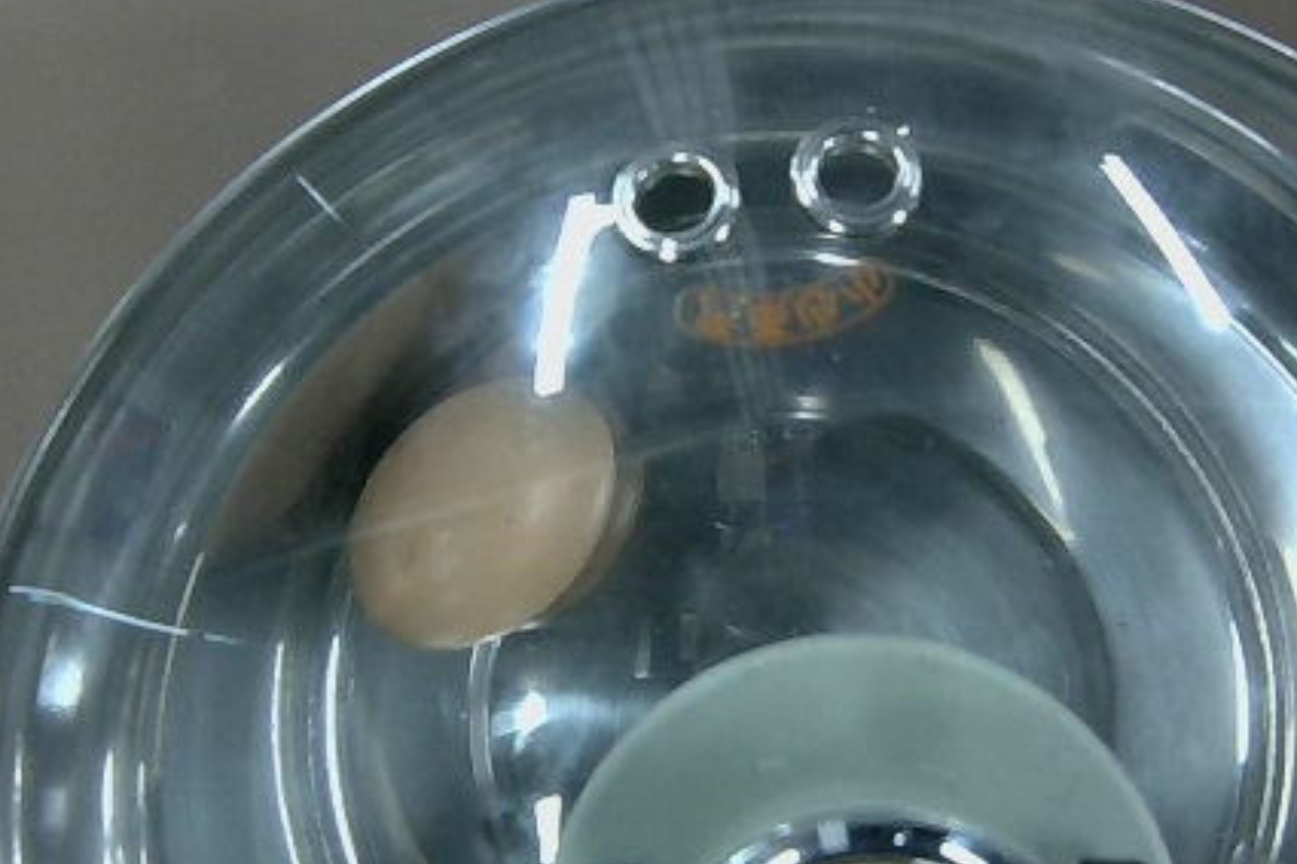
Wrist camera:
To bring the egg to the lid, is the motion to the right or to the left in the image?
Right
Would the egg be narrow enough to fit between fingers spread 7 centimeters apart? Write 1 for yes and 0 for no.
1
